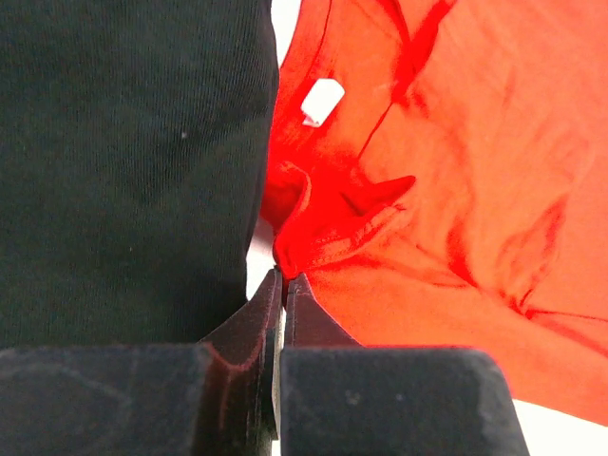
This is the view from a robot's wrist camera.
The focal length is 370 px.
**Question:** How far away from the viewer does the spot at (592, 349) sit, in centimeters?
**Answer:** 30.1 cm from the camera.

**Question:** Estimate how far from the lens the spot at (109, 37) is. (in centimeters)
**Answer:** Somewhere near 11.9 cm.

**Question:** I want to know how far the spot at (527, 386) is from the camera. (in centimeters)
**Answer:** Maybe 28.6 cm.

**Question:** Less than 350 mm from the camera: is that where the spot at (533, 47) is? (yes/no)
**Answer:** yes

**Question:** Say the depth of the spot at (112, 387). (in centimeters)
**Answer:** Depth: 3.2 cm.

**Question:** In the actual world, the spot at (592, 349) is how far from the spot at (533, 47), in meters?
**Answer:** I'd say 0.241 m.

